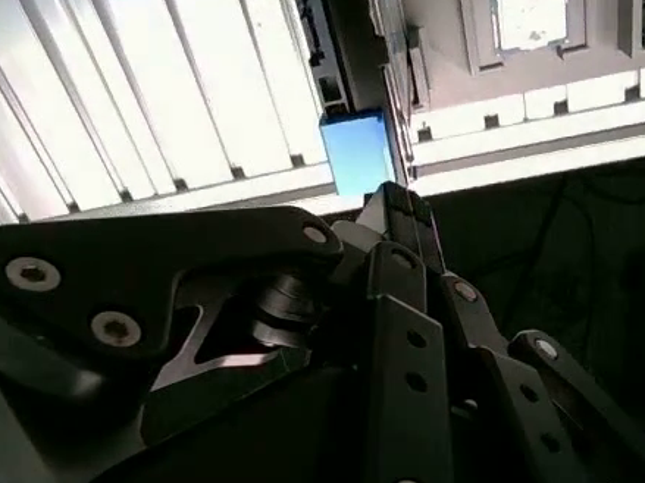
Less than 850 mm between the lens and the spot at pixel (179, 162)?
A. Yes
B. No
A
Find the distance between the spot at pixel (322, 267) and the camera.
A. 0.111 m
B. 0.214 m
A
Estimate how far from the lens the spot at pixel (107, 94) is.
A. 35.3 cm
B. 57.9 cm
A
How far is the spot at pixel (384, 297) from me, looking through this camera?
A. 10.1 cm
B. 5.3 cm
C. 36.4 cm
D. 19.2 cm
A
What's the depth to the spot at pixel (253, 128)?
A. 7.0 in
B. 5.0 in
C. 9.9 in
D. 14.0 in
D
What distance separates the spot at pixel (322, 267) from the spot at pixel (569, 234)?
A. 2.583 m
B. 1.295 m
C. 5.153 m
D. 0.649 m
B
